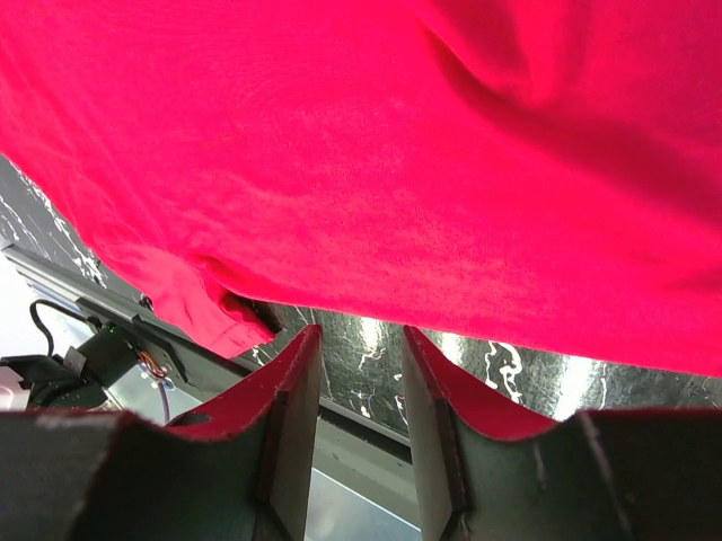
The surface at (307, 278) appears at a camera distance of 27 centimetres.
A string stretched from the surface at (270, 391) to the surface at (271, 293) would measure 21 centimetres.
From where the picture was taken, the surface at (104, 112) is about 29 centimetres away.
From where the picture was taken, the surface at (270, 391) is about 9 centimetres away.
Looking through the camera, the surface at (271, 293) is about 29 centimetres away.
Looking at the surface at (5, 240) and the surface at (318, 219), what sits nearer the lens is the surface at (318, 219).
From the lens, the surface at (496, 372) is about 24 centimetres away.
